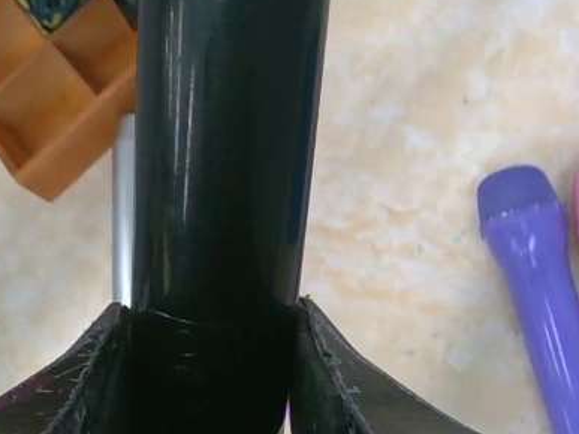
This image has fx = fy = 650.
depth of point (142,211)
about 11.1 centimetres
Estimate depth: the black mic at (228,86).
about 10.1 centimetres
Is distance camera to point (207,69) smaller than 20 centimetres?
yes
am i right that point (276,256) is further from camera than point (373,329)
no
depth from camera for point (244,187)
about 10.7 centimetres
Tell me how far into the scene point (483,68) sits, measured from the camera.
about 46.4 centimetres
